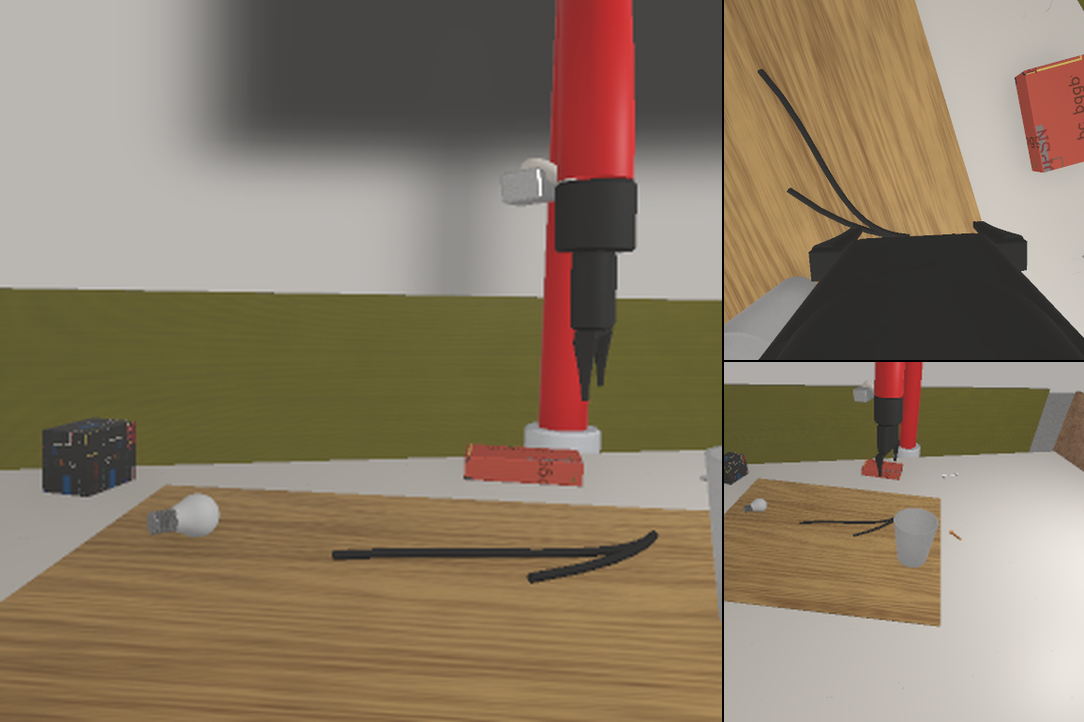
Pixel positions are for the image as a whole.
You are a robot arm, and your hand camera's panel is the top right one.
Aiming the tool tip at the box without moving forward requires 15.7cm right and 9.8cm up.
The fingertips would come level with the box after a forward move of 8.7cm.
The lateral offset of the cup from the gripper fingertips is 14.0cm left.
Relative to where the jaws point in the wrist view, the cup is 9.4cm down.
Projected onto the approach axis, the distance from the fingertips to the cup comes to 2.2cm.
